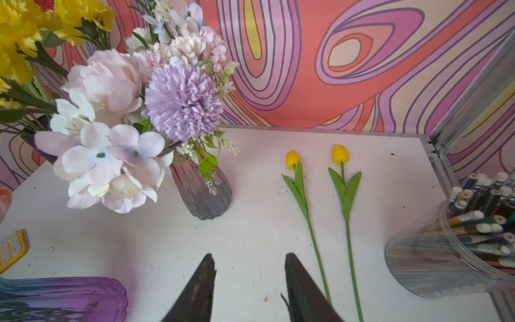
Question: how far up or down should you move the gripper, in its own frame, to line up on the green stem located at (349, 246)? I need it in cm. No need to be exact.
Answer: The gripper's vertical error to the green stem located at (349, 246), expressed in its own frame, is 19 centimetres down.

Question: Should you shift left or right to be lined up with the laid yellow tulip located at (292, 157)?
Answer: Hmm, right.

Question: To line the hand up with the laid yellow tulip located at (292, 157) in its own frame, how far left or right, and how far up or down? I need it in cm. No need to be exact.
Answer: Move the gripper 10 centimetres right and 10 centimetres down.

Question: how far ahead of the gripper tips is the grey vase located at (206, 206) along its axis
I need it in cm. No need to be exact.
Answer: Still 22 centimetres.

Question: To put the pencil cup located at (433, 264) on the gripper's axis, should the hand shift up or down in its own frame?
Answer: To aim directly at the pencil cup located at (433, 264), the end effector must shift, in its own frame, down.

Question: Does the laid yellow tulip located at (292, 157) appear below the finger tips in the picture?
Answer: No.

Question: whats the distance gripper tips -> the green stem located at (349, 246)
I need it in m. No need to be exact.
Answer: Something like 0.31 metres.

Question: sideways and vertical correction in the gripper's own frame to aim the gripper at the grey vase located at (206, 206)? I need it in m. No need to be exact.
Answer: Aligning the claw with the grey vase located at (206, 206) in the end effector's frame takes 0.09 metres left and 0.15 metres down.

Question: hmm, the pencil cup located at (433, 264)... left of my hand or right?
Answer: The answer is right.

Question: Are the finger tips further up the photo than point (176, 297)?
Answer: Yes.

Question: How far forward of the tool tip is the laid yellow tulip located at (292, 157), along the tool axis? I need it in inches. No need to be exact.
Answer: It's 13 inches.

